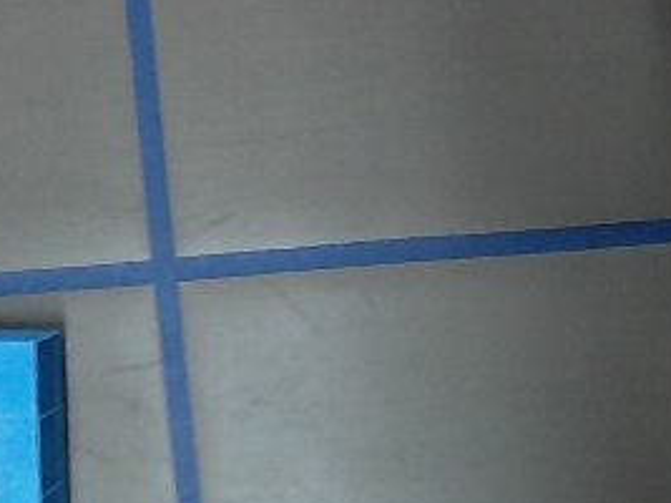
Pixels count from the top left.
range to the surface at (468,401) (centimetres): 48
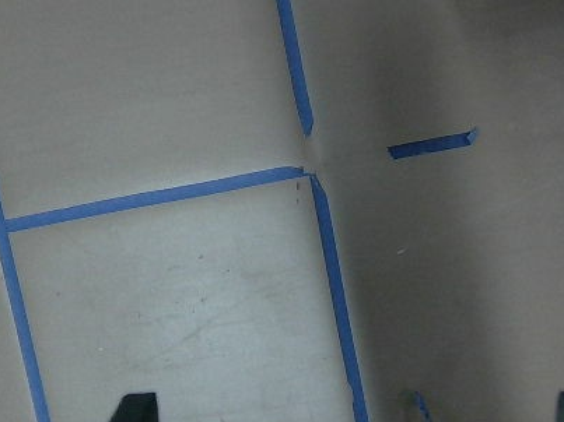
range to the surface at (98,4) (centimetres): 47
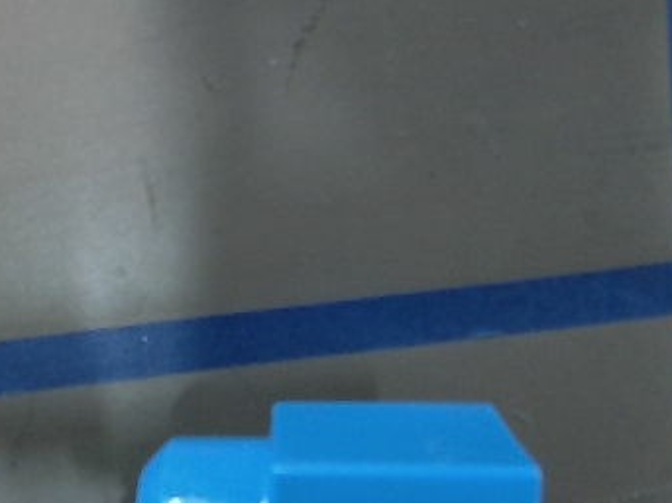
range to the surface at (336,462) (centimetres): 11
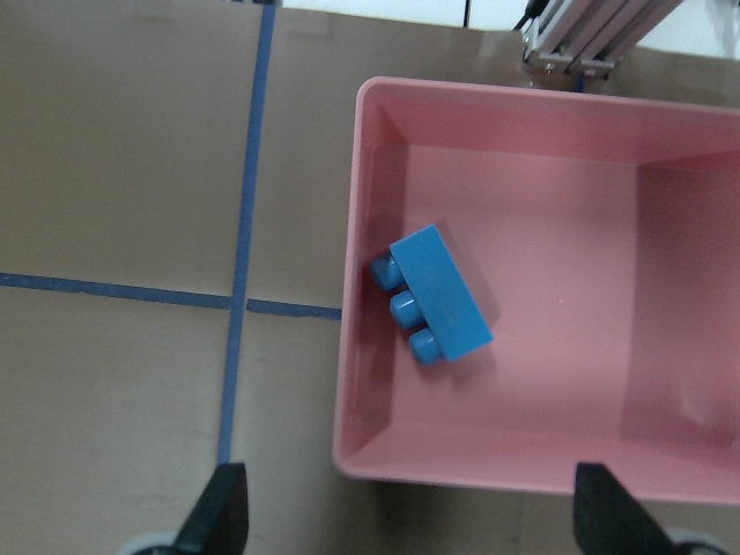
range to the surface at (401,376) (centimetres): 41
